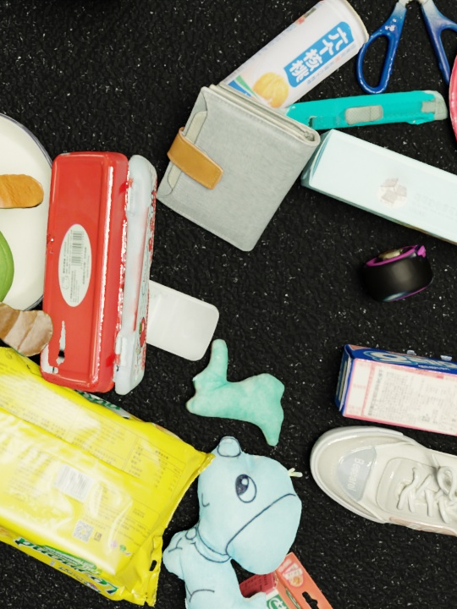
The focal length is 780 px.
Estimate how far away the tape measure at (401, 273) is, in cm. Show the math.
Edges: (362, 285), (431, 265)
Actual span ~ 6.2 cm
Apparent span = sqrt((431 - 362)**2 + (285 - 265)**2) = 72 px
Distance from the camera = focal length * actual span / apparent span = 780 * 6.2 / 72 = 67.2 cm
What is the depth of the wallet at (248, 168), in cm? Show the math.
Edges: (265, 105), (201, 227)
Actual span ~ 11.6 cm
Apparent span = sqrt((265 - 201)**2 + (227 - 105)**2) = 138 px
Distance from the camera = focal length * actual span / apparent span = 780 * 11.6 / 138 = 65.6 cm
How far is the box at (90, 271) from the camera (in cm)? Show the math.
Edges: (105, 152), (90, 392)
Actual span ~ 20.8 cm
Apparent span = sqrt((105 - 90)**2 + (392 - 152)**2) = 240 px
Distance from the camera = focal length * actual span / apparent span = 780 * 20.8 / 240 = 67.6 cm
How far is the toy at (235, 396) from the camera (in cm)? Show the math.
Edges: (192, 379), (283, 417)
Actual span ~ 9.2 cm
Apparent span = sqrt((283 - 192)**2 + (417 - 379)**2) = 99 px
Distance from the camera = focal length * actual span / apparent span = 780 * 9.2 / 99 = 72.5 cm
